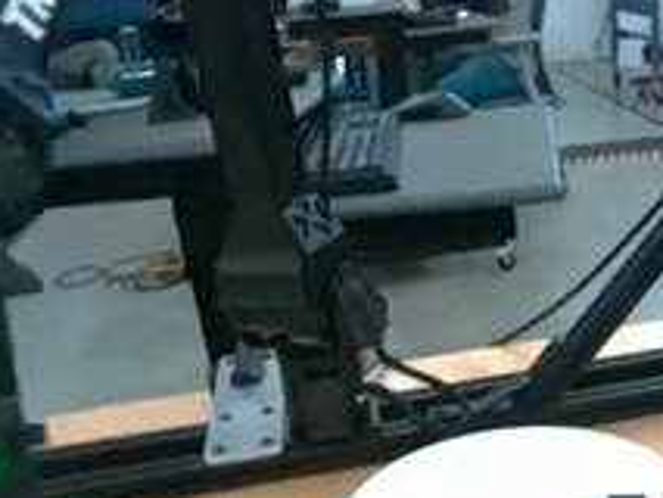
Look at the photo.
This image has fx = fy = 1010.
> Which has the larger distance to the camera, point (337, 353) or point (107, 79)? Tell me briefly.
Point (107, 79).
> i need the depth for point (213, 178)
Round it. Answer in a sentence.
It's roughly 1.22m from the lens.
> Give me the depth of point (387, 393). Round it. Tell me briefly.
Looks like 0.71m.
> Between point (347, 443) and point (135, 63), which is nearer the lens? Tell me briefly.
Point (347, 443), it seems.
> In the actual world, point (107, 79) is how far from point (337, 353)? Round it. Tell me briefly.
1.00m
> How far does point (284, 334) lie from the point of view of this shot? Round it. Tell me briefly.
Looks like 0.67m.
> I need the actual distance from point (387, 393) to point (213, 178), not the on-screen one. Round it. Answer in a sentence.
That's roughly 0.56m.
